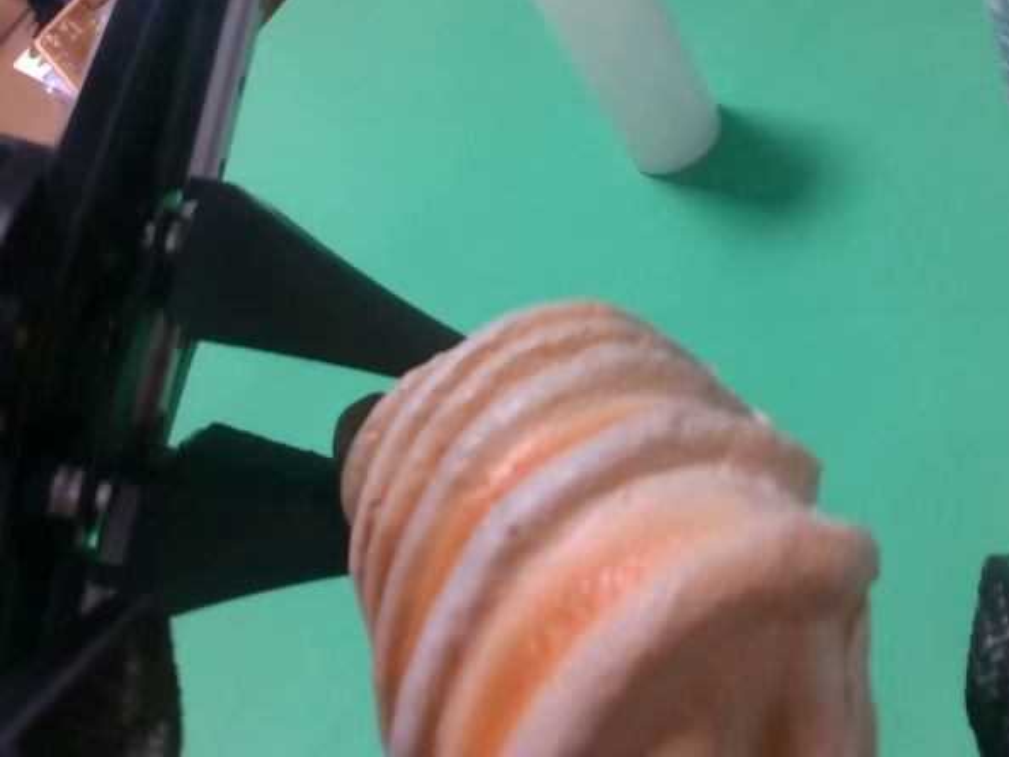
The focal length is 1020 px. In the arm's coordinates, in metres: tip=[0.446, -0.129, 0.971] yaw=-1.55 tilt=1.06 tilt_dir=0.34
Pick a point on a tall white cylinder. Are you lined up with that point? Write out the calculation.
Tall white cylinder: at (621, 51)
Where the gripper would land if lowered vertically: below the picture
Gap right in the picture ~ -0.069 m
Gap up in the picture ~ 0.337 m
Picture right, in the arm's axes = (cos(yaw), sin(yaw)) = (cos(-1.55), sin(-1.55)) = (0.021, -1.000)
Picture up, in the arm's axes = (-sin(yaw), cos(yaw)) = (1.000, 0.021)
Move = gap right * picture right + gap up * picture up = -0.069 * (0.021, -1.000) + 0.337 * (1.000, 0.021) = (0.336, 0.076) m
Target = tip + move = (0.446, -0.129) + (0.336, 0.076) = (0.782, -0.053) m
Length of the move = sqrt(0.336**2 + 0.076**2) = 0.344 m
Lined up (within 0.02 m)? 0.344 >= 0.02, so no
